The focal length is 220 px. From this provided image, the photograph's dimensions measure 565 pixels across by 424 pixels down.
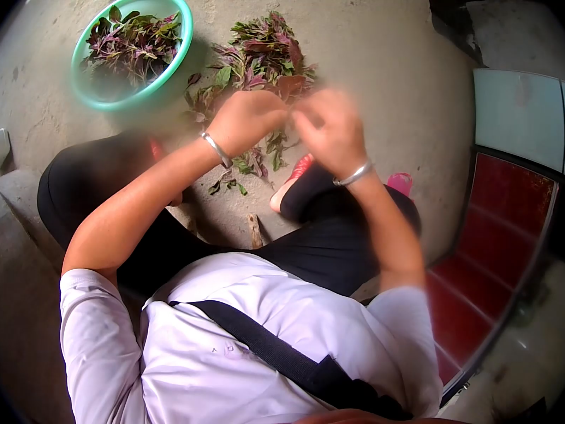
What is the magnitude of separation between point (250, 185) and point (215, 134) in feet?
1.51

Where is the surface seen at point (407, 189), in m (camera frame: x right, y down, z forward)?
(0.565, -0.101, 0.862)

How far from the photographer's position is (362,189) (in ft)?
0.82

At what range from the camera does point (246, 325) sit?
0.18m

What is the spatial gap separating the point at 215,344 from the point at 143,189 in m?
0.16

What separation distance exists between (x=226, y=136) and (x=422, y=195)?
112.3 centimetres

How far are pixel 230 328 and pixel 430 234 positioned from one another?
1324mm

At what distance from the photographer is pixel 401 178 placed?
82.0 cm

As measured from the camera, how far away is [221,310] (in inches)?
7.63

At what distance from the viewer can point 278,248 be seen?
0.44m

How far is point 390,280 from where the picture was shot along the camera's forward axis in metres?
0.31

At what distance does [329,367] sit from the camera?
0.15 m

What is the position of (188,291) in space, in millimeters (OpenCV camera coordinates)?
(-122, 104, 250)

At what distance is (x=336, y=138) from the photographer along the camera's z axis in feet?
0.74

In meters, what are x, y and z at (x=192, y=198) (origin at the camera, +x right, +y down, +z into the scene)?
(-0.275, -0.039, 0.624)

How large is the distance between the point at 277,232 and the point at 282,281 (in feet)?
1.65

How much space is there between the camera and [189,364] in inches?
4.87
